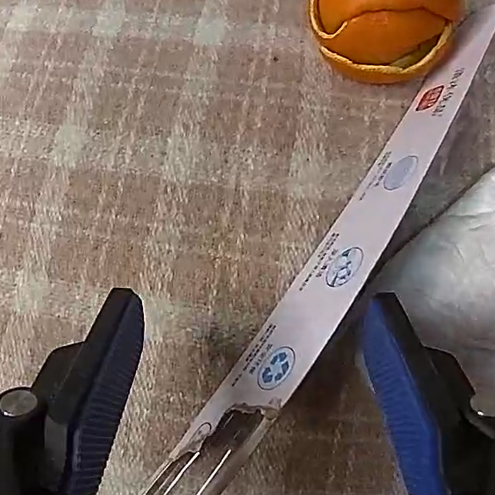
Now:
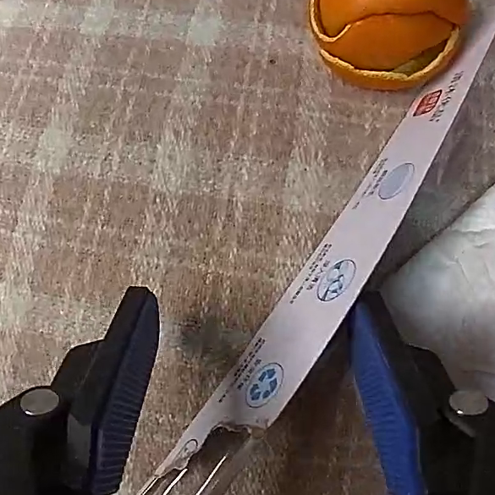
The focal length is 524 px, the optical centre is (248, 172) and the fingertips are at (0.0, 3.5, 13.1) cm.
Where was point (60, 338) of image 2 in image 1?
[75, 322]
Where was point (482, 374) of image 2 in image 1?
[481, 351]
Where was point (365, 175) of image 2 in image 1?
[369, 167]
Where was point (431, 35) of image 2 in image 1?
[425, 31]
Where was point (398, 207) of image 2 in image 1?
[403, 198]
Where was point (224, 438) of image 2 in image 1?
[237, 420]
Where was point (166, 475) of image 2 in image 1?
[180, 457]
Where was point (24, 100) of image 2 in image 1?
[40, 99]
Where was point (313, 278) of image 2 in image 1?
[322, 266]
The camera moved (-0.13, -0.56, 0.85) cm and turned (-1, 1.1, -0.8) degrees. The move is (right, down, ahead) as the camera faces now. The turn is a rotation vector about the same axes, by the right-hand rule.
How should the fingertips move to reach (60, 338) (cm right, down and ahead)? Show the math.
In image 1: (75, 322)
Lens distortion: too large to triangulate
Depth: about 13.1 cm
Right of the camera: about -5.1 cm
Down from the camera: about 4.5 cm
From the fingertips = (right, down, depth) - fingertips = (-5.1, 4.5, 13.1) - (0.0, 3.5, 13.1) = (-5.1, 1.0, 0.0) cm
If I closed now, would that point be between the fingertips? no
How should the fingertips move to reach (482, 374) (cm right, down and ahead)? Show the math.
In image 1: (481, 351)
Lens distortion: too large to triangulate
Depth: about 12.1 cm
Right of the camera: about 6.2 cm
Down from the camera: about 5.3 cm
From the fingertips = (right, down, depth) - fingertips = (6.2, 5.3, 12.1) - (0.0, 3.5, 13.1) = (6.2, 1.8, -1.0) cm
If I closed now, would that point be between the fingertips? no
